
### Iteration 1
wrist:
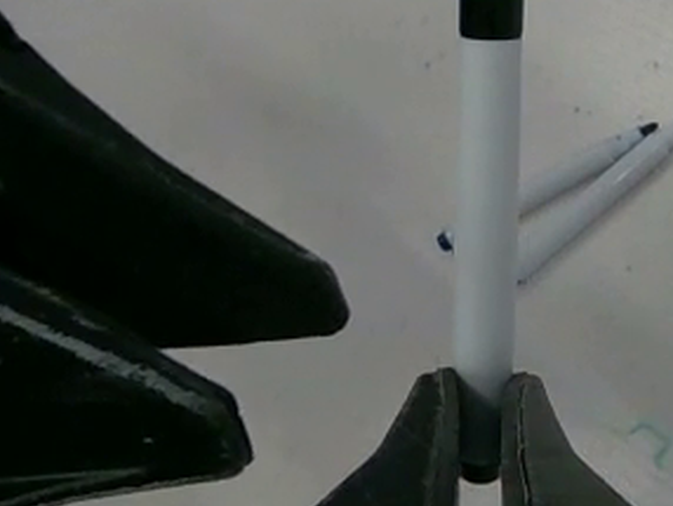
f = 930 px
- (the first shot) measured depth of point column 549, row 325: 30.3 cm
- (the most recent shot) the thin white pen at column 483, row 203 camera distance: 12.8 cm

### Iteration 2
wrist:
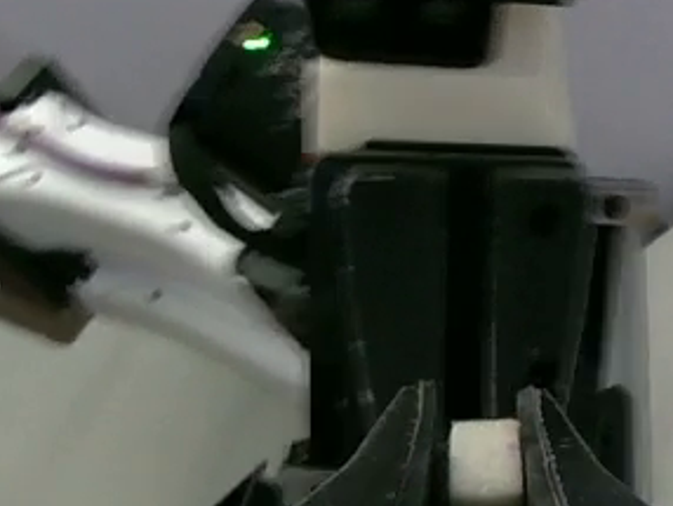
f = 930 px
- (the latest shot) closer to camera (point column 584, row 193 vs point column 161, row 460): point column 584, row 193
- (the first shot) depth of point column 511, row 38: 11.9 cm
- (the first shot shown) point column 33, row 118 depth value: 16.6 cm
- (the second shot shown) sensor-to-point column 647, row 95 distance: 68.8 cm
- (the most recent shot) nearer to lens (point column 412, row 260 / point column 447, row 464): point column 447, row 464
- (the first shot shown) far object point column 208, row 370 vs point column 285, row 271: point column 208, row 370
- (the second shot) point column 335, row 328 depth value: 20.6 cm
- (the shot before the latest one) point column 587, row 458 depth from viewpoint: 28.7 cm
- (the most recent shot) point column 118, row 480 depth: 107.5 cm
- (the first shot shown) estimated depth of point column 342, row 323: 16.5 cm
